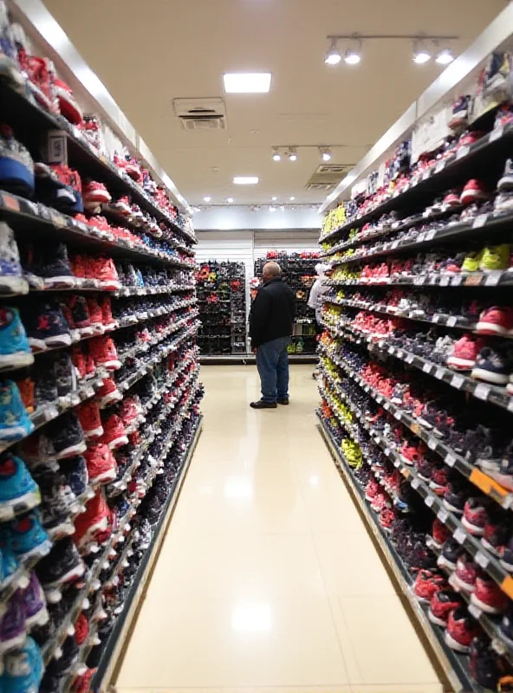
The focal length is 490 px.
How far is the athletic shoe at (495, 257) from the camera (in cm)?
210.5
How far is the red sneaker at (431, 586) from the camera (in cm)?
253.9
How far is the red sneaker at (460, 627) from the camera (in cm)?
219.5
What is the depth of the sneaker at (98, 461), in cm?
227.3
